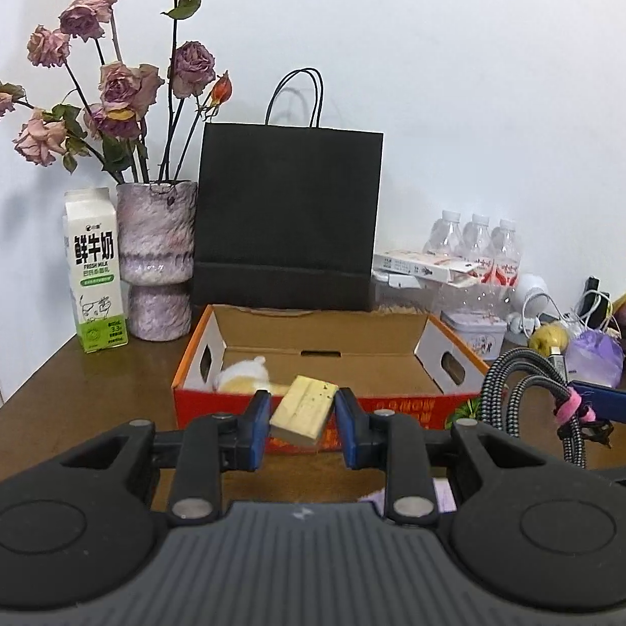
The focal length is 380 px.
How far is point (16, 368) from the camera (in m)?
0.680
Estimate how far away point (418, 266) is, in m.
0.533
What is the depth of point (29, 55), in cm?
32.7
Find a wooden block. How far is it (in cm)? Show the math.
Pixel: (304, 409)
Endpoints: (280, 402), (327, 419)
Size in pixels = sqrt((327 - 280)^2 + (419 - 402)^2) = 50 px
Physical size: about 2.0 cm
Depth = focal length * physical size / size in pixels = 380 * 2.0 / 50 = 15.2 cm
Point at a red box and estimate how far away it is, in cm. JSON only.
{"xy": [326, 367], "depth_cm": 52.1}
